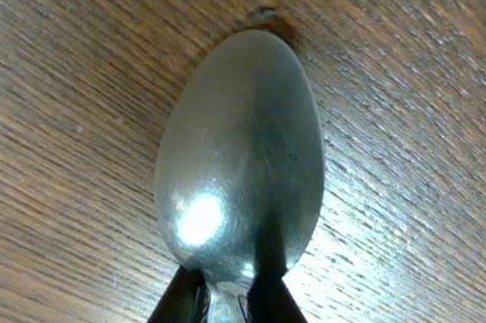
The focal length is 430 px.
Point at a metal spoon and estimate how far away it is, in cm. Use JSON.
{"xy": [240, 154], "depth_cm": 6.9}
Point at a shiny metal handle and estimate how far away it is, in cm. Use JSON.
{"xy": [225, 297], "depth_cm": 7.9}
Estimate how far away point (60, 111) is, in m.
0.07
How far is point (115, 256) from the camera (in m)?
0.10
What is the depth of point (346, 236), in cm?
9.2
